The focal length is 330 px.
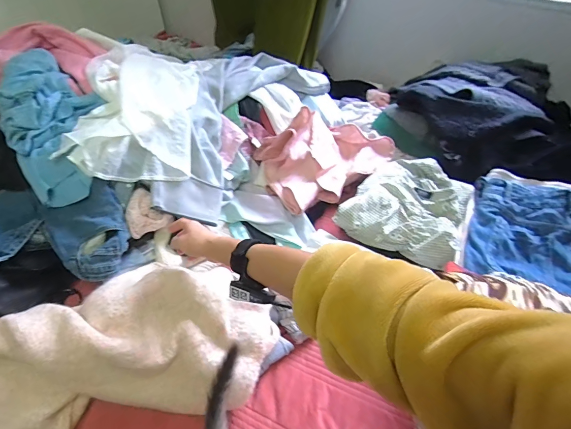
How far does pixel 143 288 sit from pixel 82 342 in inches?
5.18

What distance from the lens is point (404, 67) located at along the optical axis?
4.450 feet

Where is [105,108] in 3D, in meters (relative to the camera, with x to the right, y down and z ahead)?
(-0.377, -0.219, 0.670)

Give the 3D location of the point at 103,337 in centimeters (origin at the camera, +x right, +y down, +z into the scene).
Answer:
(-29.7, 20.1, 49.5)

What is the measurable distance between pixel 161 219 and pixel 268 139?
350 millimetres

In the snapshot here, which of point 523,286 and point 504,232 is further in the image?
point 504,232

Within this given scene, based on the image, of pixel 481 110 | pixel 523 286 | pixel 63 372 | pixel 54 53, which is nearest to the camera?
pixel 63 372

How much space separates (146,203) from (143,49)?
0.441 meters

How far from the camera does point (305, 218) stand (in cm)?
84.6

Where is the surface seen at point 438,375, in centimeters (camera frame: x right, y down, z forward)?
(11.3, 12.1, 24.9)

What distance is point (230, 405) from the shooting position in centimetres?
52.7

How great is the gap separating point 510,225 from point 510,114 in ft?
1.023

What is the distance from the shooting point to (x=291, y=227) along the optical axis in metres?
0.837

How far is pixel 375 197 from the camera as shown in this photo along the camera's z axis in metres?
0.810

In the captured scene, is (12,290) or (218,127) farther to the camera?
(218,127)

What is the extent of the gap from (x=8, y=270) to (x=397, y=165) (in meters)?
0.940

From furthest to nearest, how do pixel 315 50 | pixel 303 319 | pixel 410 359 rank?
pixel 315 50
pixel 303 319
pixel 410 359

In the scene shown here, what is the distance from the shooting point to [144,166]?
0.661 metres

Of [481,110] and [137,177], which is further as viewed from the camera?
[481,110]

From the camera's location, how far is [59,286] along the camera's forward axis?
0.635 meters

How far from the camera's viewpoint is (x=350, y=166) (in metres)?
0.904

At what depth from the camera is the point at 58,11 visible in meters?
1.939

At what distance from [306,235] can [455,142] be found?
461 millimetres
